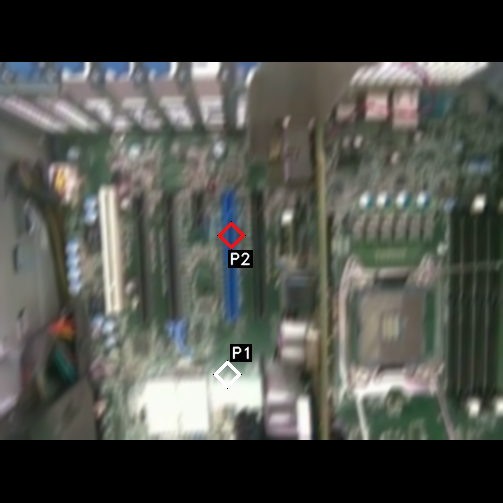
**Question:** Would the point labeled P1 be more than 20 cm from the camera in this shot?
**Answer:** yep

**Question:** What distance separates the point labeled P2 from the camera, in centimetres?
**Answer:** Depth: 34.8 cm.

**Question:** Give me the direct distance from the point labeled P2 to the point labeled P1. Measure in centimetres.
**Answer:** Looks like 10.1 cm.

